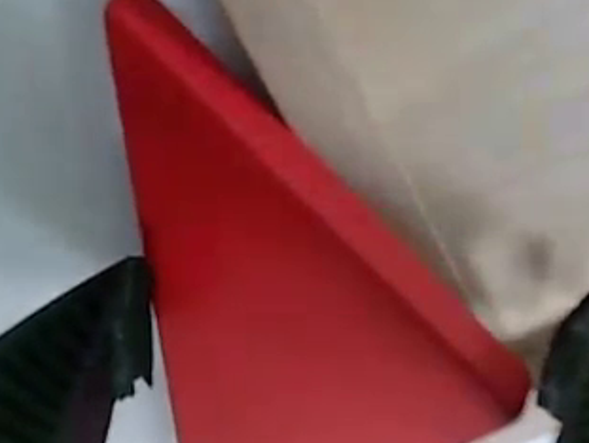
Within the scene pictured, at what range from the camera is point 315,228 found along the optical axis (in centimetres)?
12.4

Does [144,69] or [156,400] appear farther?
[156,400]

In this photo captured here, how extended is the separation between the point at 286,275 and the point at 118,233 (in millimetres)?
28

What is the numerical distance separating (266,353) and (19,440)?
0.051 metres

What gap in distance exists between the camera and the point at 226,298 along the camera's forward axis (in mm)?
135

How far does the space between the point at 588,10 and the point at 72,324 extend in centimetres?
8.2

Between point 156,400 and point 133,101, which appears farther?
point 156,400

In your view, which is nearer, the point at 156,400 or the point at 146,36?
the point at 146,36

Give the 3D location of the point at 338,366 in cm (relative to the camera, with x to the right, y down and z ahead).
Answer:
(0.7, 2.2, 13.7)

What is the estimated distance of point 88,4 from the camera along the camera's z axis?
0.117 metres

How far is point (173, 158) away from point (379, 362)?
0.044 metres

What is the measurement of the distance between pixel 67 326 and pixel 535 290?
2.92 inches

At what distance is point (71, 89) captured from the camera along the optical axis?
122mm

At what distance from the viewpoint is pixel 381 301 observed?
0.128m

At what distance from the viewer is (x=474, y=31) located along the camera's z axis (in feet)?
0.400

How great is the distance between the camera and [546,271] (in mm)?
142

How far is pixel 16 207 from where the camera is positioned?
12.9 centimetres

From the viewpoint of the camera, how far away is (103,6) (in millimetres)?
117

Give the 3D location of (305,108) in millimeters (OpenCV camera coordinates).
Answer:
(2, -16, 123)

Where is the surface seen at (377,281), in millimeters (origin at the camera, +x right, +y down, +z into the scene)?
(12, 8, 126)

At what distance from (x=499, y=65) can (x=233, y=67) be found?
0.037 m
